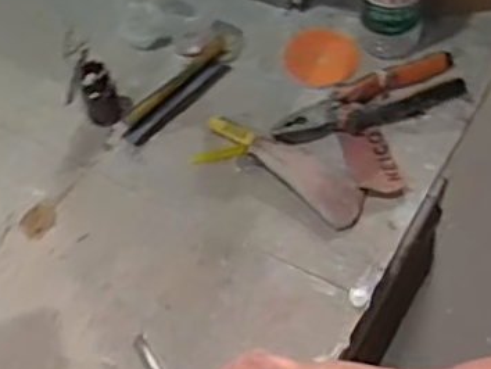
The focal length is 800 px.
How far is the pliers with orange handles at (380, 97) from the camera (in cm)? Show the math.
Edges: (270, 137), (457, 73)
True size ≈ 20.0 cm
Size in pixels = √((457 − 270)² + (137 − 73)²) = 198 px
Depth = focal length × true size / size in pixels = 800 × 20.0 / 198 = 80.8 cm
